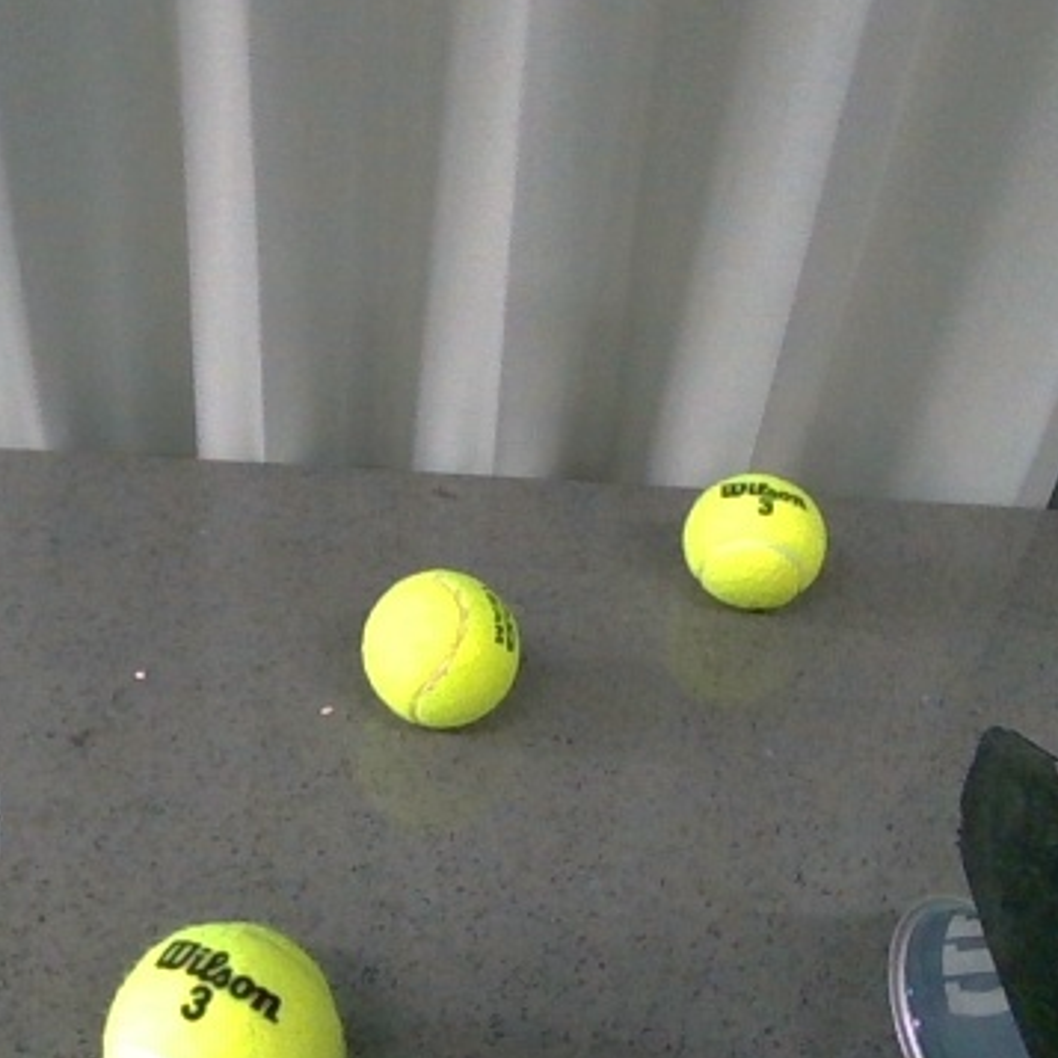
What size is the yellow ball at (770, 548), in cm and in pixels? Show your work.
True size: about 6.5 cm
Opposite edges: (694, 510), (815, 571)
Size in pixels = sqrt((815 - 694)^2 + (571 - 510)^2) = 136 px
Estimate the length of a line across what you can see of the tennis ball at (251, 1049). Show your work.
True size: about 6.7 cm
Opposite edges: (105, 1049), (345, 1049)
Size in pixels = 345 - 105 = 240 px
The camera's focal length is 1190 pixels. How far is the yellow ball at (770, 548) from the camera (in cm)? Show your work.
Depth = focal length * true size / size in pixels = 1190 * 6.5 / 136 = 56.9 cm
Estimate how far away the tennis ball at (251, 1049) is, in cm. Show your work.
Depth = focal length * true size / size in pixels = 1190 * 6.7 / 240 = 33.2 cm
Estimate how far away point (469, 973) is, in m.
0.406
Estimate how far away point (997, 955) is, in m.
0.095
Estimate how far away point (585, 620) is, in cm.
59.2
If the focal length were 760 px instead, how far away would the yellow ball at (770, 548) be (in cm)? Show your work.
Depth = focal length * true size / size in pixels = 760 * 6.5 / 136 = 36.3 cm
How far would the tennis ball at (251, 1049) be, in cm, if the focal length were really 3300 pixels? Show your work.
Depth = focal length * true size / size in pixels = 3300 * 6.7 / 240 = 92.1 cm
